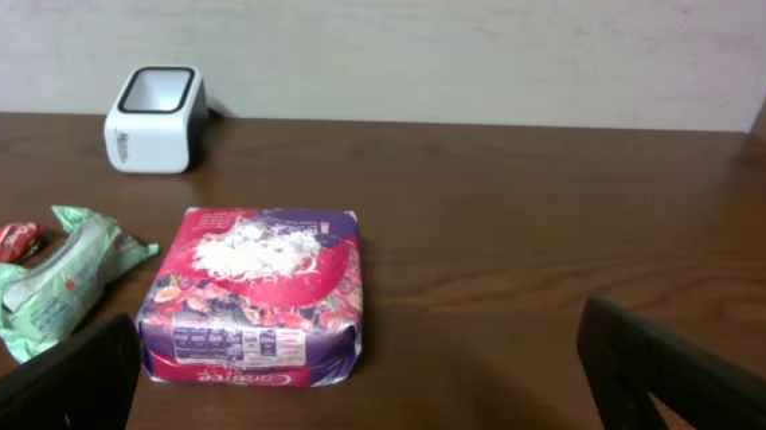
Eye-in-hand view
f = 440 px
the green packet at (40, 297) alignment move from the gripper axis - 19.3 centimetres to the left, then 10.4 centimetres down
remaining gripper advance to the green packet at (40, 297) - 14.3 centimetres
